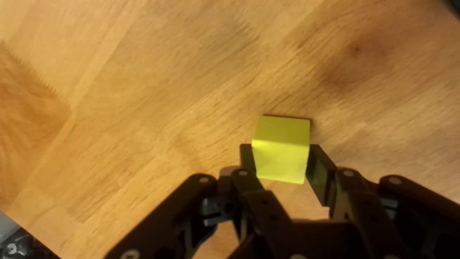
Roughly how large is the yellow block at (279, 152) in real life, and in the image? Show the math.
Real span: about 4.2 cm
Edges: (276, 180), (283, 117)
Apparent span = sqrt((283 - 276)^2 + (180 - 117)^2) = 63 px
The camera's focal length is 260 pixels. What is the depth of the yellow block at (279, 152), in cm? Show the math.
Depth = focal length * real span / apparent span = 260 * 4.2 / 63 = 17.3 cm
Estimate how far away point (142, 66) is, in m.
0.195
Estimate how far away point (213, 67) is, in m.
0.181
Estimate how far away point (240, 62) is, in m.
0.175
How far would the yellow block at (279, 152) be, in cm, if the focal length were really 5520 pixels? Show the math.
Depth = focal length * real span / apparent span = 5520 * 4.2 / 63 = 368.0 cm
